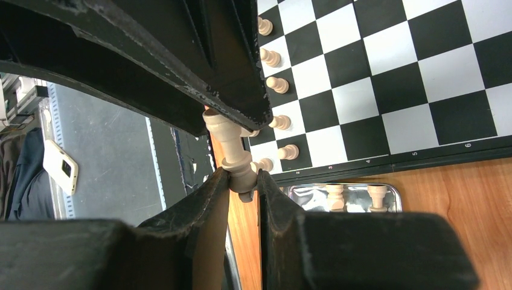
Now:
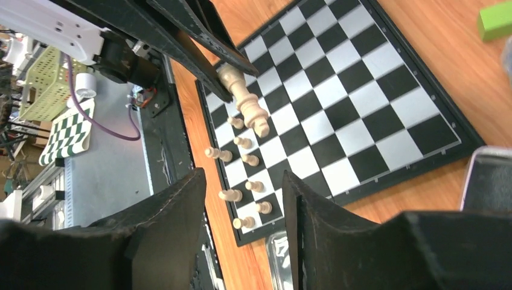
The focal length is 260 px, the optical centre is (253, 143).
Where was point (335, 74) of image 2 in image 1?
out of view
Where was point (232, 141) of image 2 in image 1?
hidden
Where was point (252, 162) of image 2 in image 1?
[279, 89]
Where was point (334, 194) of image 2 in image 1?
[392, 153]
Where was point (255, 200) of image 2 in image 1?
[277, 139]
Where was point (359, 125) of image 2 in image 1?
[465, 56]
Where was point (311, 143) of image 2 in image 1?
[374, 73]
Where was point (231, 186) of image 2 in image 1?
hidden
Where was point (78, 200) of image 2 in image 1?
[62, 100]
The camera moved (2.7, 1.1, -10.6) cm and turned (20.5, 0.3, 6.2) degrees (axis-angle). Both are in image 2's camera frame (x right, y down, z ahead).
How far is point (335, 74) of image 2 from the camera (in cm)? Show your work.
Same point in image 1: out of view, so can't triangulate
Depth by eye ≈ 34.4 cm
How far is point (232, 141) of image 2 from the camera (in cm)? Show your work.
Same point in image 1: hidden, so can't triangulate
Depth by eye ≈ 42.2 cm
